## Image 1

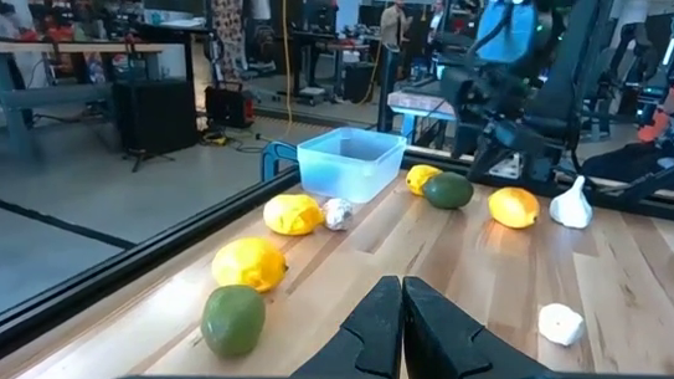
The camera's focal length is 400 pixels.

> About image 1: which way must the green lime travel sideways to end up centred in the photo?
right
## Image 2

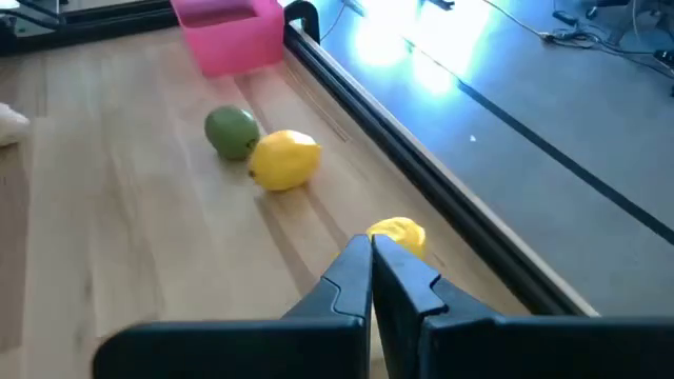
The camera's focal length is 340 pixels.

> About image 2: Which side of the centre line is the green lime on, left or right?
left
